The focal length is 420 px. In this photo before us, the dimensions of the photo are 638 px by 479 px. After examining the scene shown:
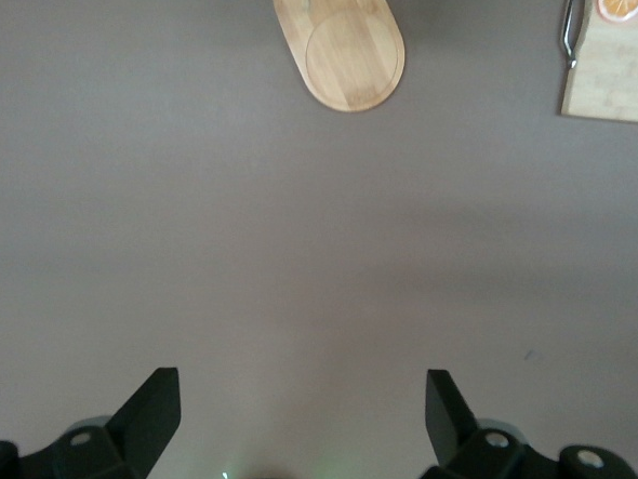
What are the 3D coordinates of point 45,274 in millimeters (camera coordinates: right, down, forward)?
(-408, 52, 631)

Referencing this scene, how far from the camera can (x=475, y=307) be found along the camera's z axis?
0.61 metres

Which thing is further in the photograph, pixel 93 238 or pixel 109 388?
pixel 109 388

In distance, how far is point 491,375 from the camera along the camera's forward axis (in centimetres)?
63.6

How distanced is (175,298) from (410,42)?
0.49 metres

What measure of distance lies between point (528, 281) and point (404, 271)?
0.596ft

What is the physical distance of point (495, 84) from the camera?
21.66 inches

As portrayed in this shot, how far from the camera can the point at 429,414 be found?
0.472ft

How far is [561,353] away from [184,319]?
0.57m

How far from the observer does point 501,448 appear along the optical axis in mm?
103

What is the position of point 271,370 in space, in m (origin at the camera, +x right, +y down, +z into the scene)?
(-0.072, 0.202, 0.650)

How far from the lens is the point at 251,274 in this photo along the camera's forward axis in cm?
61.9

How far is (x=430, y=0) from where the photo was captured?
0.53 meters

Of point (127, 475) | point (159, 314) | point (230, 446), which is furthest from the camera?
point (230, 446)

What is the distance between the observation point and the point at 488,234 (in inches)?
23.30

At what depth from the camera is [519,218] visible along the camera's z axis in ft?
1.92

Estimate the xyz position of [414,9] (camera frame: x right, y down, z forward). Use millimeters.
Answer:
(124, -299, 536)

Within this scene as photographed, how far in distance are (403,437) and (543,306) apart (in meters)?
0.30

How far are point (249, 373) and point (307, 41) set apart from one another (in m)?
0.49

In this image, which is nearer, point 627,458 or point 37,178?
point 37,178

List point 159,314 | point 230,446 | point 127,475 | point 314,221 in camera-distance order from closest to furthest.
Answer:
point 127,475 → point 314,221 → point 159,314 → point 230,446

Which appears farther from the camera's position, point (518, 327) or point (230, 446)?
point (230, 446)

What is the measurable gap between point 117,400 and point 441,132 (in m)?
0.64
